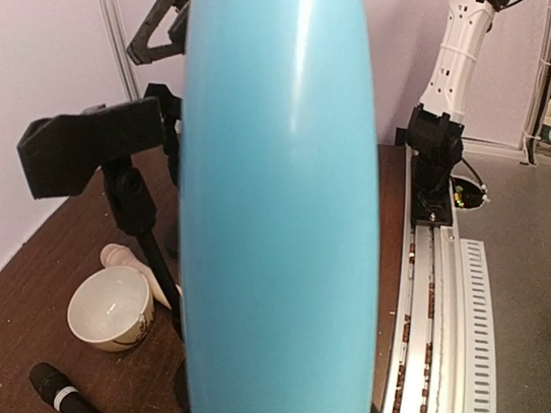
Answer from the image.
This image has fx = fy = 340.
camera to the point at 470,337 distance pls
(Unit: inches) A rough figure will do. Estimated at 13 inches.
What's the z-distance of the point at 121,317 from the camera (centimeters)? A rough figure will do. 41 centimeters, roughly.
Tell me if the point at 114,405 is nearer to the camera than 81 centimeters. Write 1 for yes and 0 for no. 1
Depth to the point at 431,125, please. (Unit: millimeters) I'd say 463 millimeters.
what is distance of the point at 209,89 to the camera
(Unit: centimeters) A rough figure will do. It's roughly 5 centimeters from the lens.
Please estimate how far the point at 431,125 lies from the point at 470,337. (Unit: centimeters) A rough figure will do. Close to 30 centimeters.
